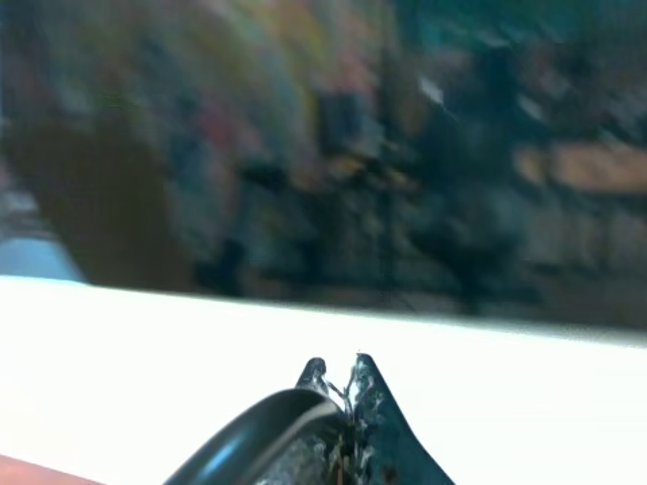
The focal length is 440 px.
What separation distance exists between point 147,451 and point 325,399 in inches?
29.47

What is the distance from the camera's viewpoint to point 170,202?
570 mm

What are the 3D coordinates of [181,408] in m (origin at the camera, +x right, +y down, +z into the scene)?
(-0.205, 0.240, 0.634)

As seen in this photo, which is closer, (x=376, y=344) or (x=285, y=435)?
(x=285, y=435)

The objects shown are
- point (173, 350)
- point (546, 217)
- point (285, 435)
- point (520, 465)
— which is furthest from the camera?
point (173, 350)

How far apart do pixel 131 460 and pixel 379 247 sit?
56.3 cm

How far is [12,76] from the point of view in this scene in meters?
0.577

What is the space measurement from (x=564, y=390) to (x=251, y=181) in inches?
16.24

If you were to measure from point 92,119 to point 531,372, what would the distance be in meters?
0.602

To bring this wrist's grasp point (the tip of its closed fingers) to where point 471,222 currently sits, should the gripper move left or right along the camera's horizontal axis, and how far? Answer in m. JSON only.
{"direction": "right", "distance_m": 0.156}

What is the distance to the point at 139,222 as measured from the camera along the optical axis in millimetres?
596

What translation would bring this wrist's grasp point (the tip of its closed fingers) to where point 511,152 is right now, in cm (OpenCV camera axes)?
(18.6, -12.4, 33.6)

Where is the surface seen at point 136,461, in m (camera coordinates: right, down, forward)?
(-0.305, 0.359, 0.719)

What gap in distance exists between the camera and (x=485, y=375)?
46.6 centimetres

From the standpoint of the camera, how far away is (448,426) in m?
0.506

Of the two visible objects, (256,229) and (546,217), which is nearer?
(546,217)

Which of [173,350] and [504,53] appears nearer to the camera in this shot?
[504,53]

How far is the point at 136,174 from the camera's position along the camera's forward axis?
22.46 inches

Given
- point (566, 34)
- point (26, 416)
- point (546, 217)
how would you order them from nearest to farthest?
point (566, 34) < point (546, 217) < point (26, 416)

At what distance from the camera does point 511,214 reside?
1.472 ft

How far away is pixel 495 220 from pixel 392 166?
12.2cm

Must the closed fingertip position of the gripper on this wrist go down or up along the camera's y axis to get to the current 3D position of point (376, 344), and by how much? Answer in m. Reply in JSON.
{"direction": "down", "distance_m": 0.081}

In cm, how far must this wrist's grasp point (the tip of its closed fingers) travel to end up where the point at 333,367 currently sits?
43.9

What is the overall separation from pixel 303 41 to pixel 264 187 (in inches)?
6.61

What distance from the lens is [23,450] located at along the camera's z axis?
82.6 centimetres

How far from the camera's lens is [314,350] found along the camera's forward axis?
0.520 meters

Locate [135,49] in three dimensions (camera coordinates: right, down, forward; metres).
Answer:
(-0.220, -0.226, 0.512)
